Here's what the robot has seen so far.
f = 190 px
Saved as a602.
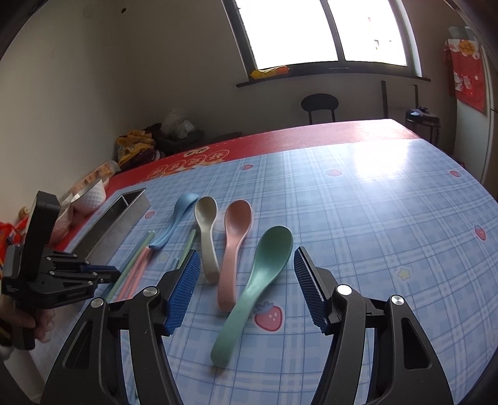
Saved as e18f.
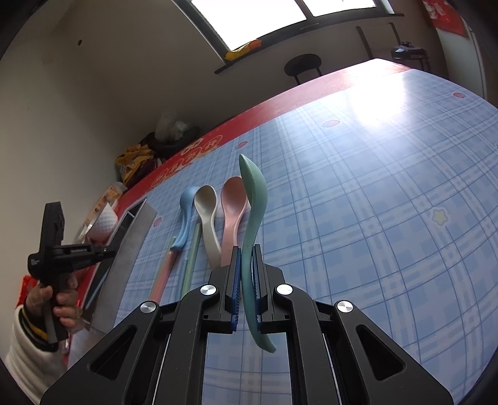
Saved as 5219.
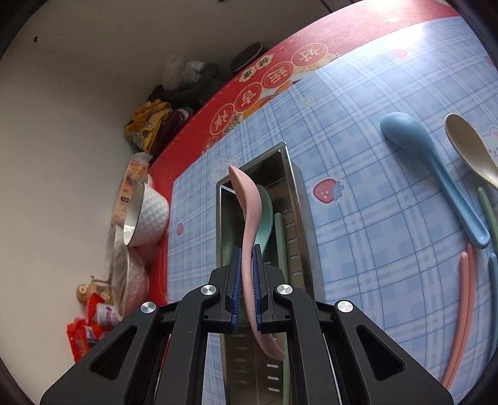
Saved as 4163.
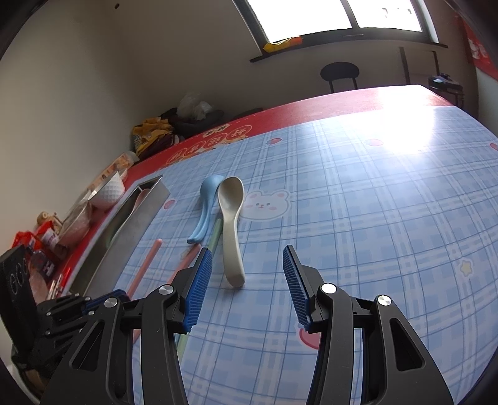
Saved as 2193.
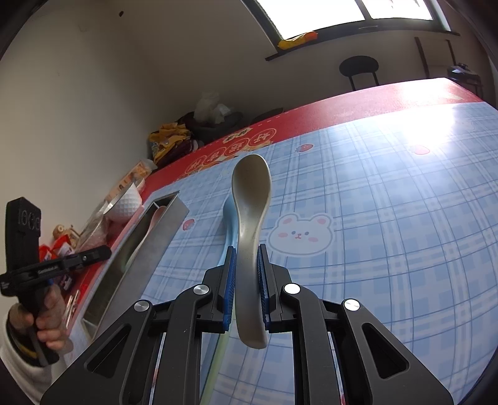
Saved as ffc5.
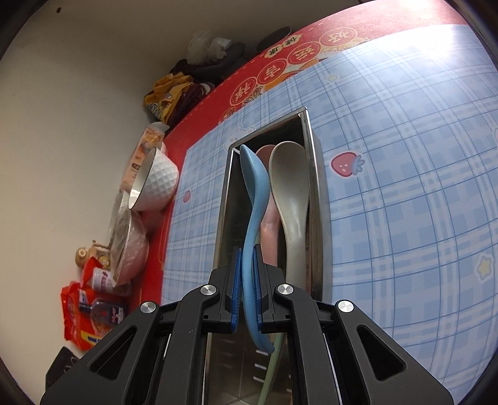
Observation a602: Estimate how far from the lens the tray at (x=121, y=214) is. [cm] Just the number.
29.6
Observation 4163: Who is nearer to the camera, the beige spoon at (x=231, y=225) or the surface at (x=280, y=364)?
surface at (x=280, y=364)
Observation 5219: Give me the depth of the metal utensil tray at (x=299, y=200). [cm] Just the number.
14.3
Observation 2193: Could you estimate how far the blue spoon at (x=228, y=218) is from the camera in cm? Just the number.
23.2
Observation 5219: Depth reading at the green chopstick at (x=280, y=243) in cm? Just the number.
18.4
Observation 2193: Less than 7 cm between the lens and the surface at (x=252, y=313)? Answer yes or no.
No
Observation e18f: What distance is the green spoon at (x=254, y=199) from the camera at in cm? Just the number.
12.8
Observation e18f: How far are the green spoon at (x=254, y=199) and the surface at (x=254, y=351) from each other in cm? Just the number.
10.9
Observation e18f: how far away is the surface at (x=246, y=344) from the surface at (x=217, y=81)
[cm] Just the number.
133.2
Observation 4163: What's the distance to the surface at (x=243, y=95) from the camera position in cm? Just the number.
112.9
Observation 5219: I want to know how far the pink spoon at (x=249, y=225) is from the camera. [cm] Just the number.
12.4
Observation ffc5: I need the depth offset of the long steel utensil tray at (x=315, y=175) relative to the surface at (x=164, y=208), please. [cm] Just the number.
-28.2
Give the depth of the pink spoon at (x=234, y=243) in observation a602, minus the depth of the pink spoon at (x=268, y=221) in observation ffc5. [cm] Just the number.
4.9
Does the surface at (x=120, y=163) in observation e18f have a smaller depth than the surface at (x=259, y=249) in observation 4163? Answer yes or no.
No
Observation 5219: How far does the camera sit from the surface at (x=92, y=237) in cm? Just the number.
54.9
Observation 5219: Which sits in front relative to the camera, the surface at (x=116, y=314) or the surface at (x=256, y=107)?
surface at (x=256, y=107)
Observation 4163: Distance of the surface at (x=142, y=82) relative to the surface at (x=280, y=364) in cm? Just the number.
163.0
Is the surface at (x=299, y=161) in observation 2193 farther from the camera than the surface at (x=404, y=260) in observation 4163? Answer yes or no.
Yes
